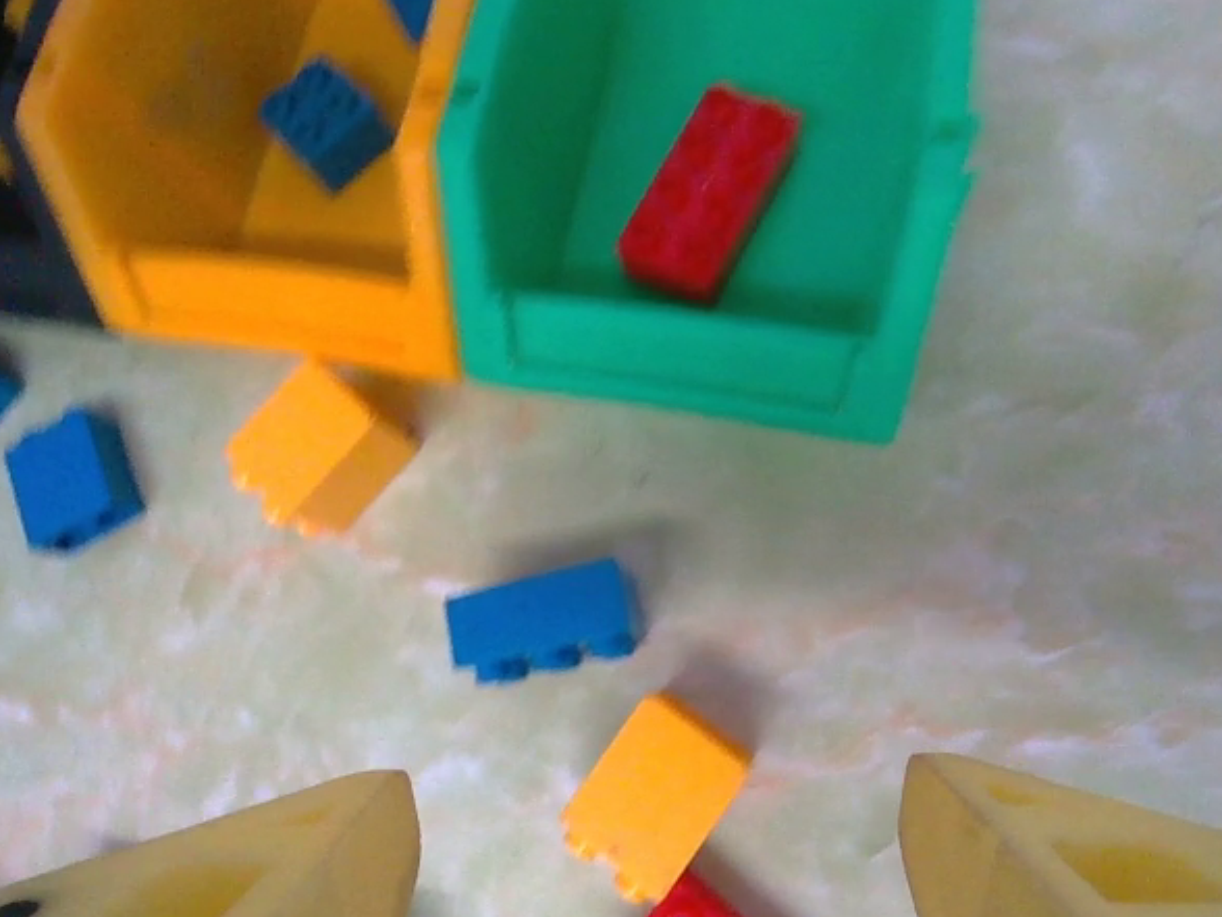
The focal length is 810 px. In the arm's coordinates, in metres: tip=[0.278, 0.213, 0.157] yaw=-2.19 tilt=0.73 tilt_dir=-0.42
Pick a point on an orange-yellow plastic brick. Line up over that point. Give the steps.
Orange-yellow plastic brick: pixel (670, 774)
Where the gripper would land: (735, 754)
Error right in the image: about -0.017 m
Error up in the image: about -0.004 m
Image right, in the arm's axes = (cos(yaw), sin(yaw)) = (cos(-2.19), sin(-2.19)) = (-0.580, -0.814)
Image up, in the arm's axes = (-sin(yaw), cos(yaw)) = (0.814, -0.580)
Move = error right * image right + error up * image up = -0.017 * (-0.580, -0.814) + (-0.004) * (0.814, -0.580) = (0.007, 0.016) m
Goal = tip + move = (0.278, 0.213) + (0.007, 0.016) = (0.285, 0.229) m
Length of the move = sqrt(0.007^2 + 0.016^2) = 0.017 m
Lined up to begin with (within 0.02 m)? 0.017 < 0.02, so yes
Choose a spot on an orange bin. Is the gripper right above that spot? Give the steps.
Orange bin: pixel (204, 233)
Where the gripper would land: (735, 754)
Error right in the image: about -0.170 m
Error up in the image: about 0.168 m
Image right, in the arm's axes = (cos(yaw), sin(yaw)) = (cos(-2.19), sin(-2.19)) = (-0.580, -0.814)
Image up, in the arm's axes = (-sin(yaw), cos(yaw)) = (0.814, -0.580)
Move = error right * image right + error up * image up = -0.170 * (-0.580, -0.814) + 0.168 * (0.814, -0.580) = (0.235, 0.041) m
Goal = tip + move = (0.278, 0.213) + (0.235, 0.041) = (0.513, 0.254) m
Length of the move = sqrt(0.235^2 + 0.041^2) = 0.239 m
Lined up (within 0.02 m)? 0.239 >= 0.02, so no
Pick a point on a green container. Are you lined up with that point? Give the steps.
Green container: pixel (582, 77)
Where the gripper would land: (735, 754)
Error right in the image: about -0.038 m
Error up in the image: about 0.205 m
Image right, in the arm's axes = (cos(yaw), sin(yaw)) = (cos(-2.19), sin(-2.19)) = (-0.580, -0.814)
Image up, in the arm's axes = (-sin(yaw), cos(yaw)) = (0.814, -0.580)
Move = error right * image right + error up * image up = -0.038 * (-0.580, -0.814) + 0.205 * (0.814, -0.580) = (0.189, -0.088) m
Goal = tip + move = (0.278, 0.213) + (0.189, -0.088) = (0.467, 0.125) m
Length of the move = sqrt(0.189^2 + (-0.088)^2) = 0.208 m
Lined up (within 0.02 m)? 0.208 >= 0.02, so no
